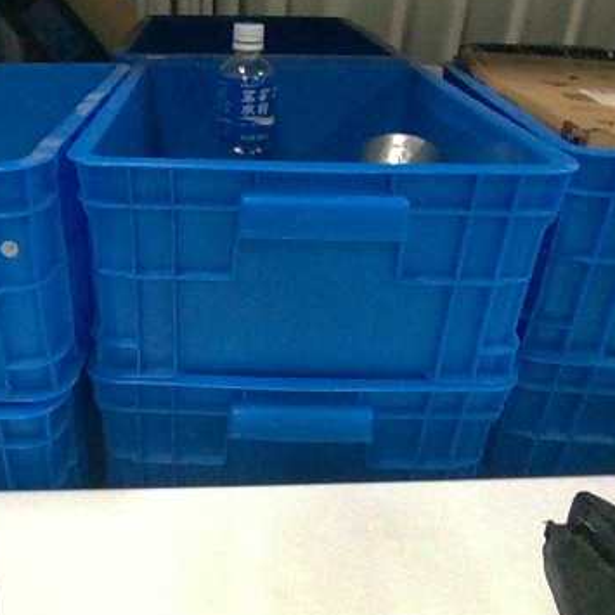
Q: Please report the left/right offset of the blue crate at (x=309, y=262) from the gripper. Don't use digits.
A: right five centimetres
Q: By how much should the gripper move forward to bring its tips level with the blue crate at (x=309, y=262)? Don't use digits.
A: thirty-four centimetres
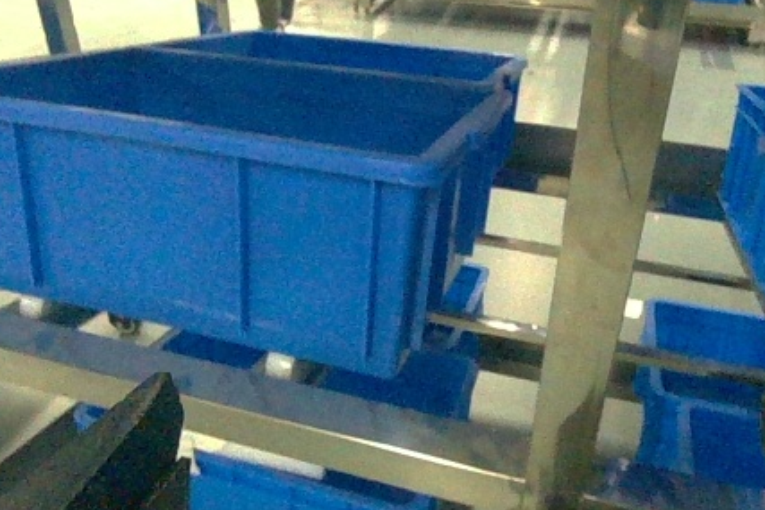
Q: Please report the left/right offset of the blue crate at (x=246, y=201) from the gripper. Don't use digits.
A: left thirteen centimetres
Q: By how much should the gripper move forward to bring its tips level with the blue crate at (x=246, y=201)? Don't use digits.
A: thirty-eight centimetres
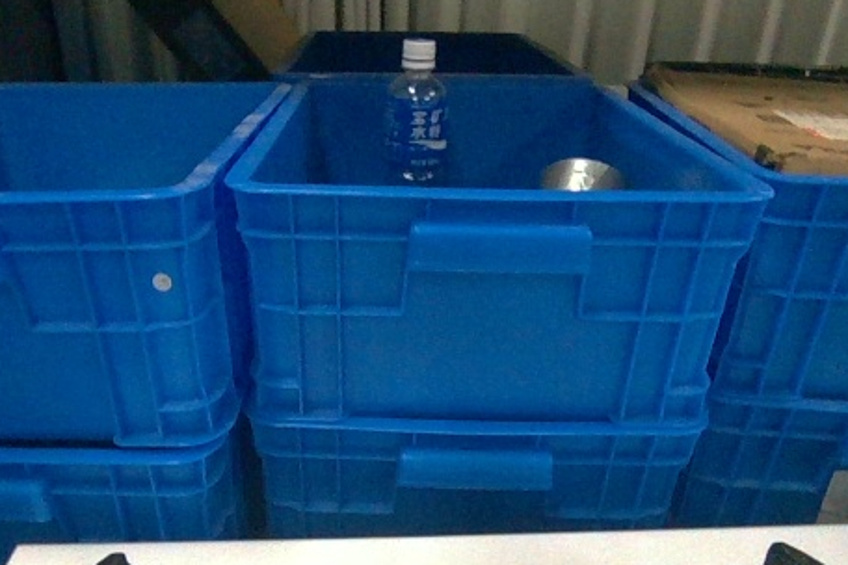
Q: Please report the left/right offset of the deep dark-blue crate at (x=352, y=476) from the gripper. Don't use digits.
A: left three centimetres
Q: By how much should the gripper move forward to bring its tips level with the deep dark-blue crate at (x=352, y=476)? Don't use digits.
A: thirty-five centimetres
